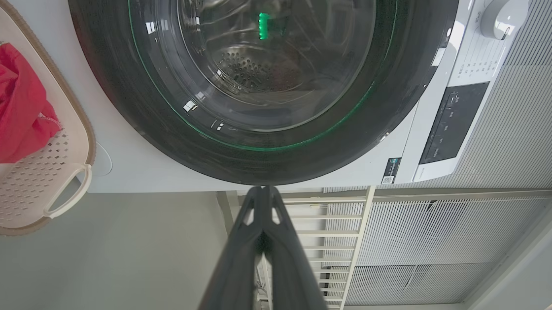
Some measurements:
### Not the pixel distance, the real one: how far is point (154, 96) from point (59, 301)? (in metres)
0.528 metres.

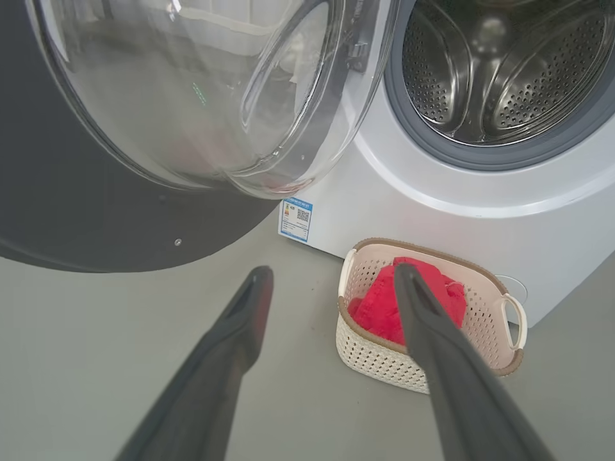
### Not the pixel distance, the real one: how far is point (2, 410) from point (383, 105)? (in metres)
0.714 metres.

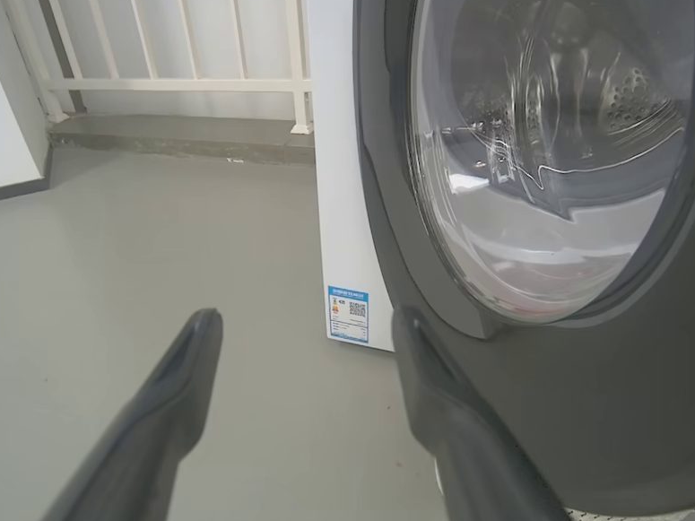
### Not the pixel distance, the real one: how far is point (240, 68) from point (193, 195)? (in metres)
0.430 metres.

